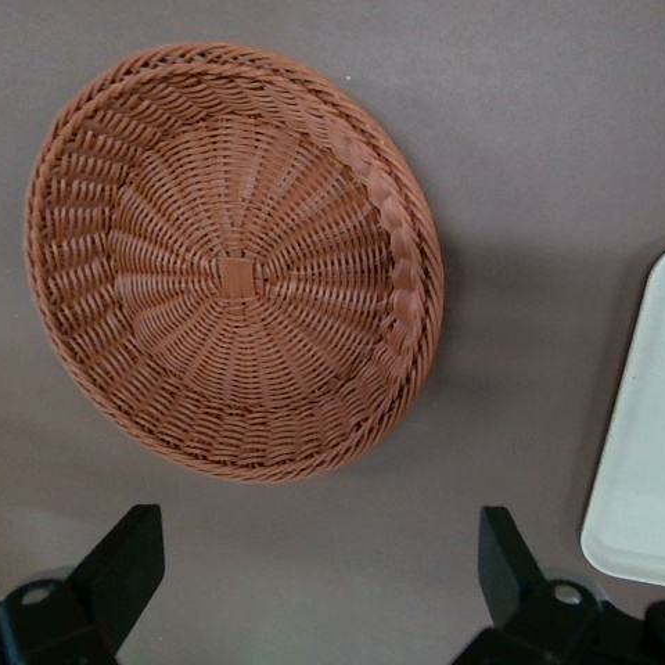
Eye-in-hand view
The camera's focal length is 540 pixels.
shift to point the gripper at the basket near (230, 263) (centimeters; positive means right and down) = [-8.4, -6.8]
the basket near (230, 263) camera range (centimeters) = 39.1
